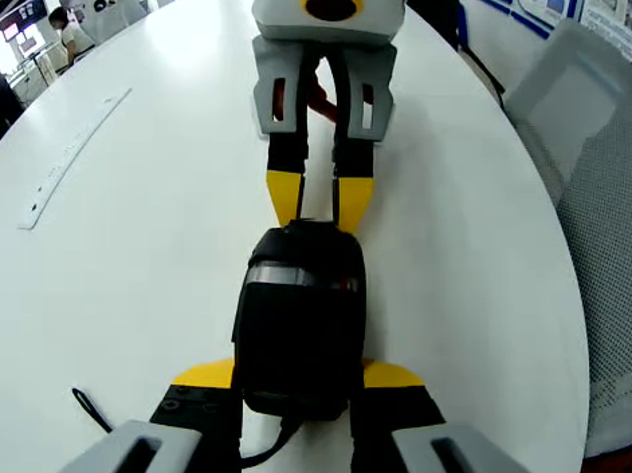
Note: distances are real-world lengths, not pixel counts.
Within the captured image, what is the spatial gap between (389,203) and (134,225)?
208mm

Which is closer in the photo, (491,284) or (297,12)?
(297,12)

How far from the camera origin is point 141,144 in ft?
0.856

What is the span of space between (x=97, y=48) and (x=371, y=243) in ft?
4.019

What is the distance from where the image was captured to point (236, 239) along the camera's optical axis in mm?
194

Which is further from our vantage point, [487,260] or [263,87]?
[487,260]

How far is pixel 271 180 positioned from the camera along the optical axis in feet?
0.511

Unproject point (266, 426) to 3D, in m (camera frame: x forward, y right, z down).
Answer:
(0.130, -0.027, 0.106)

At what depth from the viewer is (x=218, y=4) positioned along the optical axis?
695mm

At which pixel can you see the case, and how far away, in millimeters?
[302, 327], 81 millimeters

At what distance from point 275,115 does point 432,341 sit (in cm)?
16.3

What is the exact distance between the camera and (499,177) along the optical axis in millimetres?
223

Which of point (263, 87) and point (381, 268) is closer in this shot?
point (263, 87)

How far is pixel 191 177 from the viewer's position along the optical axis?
0.748 feet

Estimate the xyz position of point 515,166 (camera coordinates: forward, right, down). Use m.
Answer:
(0.232, 0.207, -0.070)

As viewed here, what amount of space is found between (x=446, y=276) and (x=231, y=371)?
0.482ft

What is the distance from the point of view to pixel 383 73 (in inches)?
5.64

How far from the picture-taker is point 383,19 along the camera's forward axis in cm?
10.5
